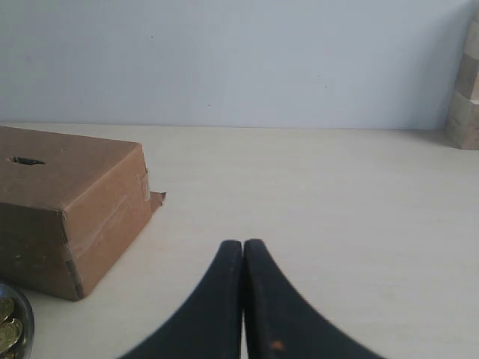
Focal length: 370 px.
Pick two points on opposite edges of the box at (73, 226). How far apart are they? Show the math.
Physical size ≈ 17.1 cm
Edge pixels: (65, 299), (85, 136)
Apparent size = √((85 − 65)² + (299 − 136)²) = 164 px
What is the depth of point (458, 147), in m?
0.610
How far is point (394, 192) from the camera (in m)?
0.497
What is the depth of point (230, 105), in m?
0.688
